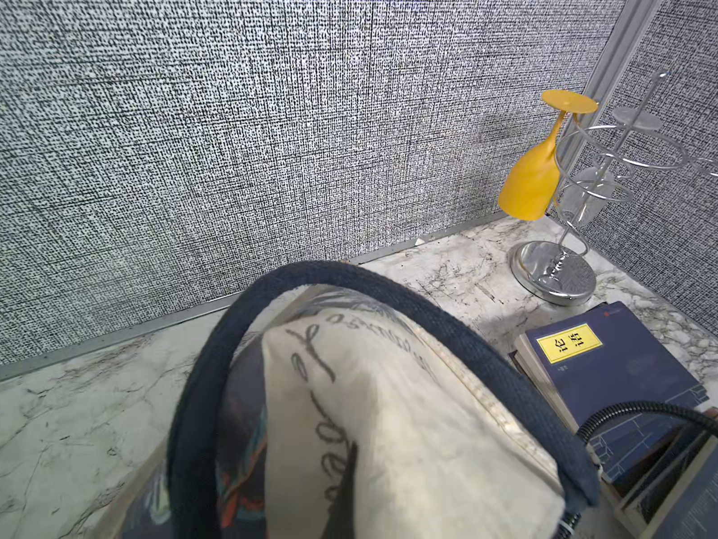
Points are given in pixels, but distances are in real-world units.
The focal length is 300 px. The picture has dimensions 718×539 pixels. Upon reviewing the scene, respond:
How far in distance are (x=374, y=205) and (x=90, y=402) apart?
1.585 ft

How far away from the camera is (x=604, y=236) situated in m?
0.664

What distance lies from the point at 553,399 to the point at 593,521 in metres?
0.118

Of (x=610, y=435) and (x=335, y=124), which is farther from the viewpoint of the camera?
(x=335, y=124)

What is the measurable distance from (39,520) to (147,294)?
0.253 m

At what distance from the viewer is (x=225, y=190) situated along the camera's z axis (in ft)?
1.387

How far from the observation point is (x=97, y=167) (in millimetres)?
345

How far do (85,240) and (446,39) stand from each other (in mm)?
543

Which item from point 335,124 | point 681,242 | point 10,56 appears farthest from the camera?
point 681,242

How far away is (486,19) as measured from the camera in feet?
1.431

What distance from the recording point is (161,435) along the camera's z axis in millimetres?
356

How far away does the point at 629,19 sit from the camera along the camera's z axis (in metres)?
0.531

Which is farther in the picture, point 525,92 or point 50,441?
point 525,92

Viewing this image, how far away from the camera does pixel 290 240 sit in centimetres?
51.9

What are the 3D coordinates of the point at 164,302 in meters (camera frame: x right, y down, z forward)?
(-0.305, 0.048, 0.477)

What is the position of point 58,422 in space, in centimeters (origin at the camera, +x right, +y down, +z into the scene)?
(-35.7, 17.0, 36.1)

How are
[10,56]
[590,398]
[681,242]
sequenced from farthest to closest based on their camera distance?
[681,242], [590,398], [10,56]

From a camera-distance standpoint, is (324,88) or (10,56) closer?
(10,56)

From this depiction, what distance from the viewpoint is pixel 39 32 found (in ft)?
0.886

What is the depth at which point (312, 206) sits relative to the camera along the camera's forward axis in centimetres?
50.0

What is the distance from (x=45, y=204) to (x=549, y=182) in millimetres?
675

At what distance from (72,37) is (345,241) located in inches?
15.82

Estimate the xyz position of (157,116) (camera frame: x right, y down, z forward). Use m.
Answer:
(-0.224, -0.159, 0.341)
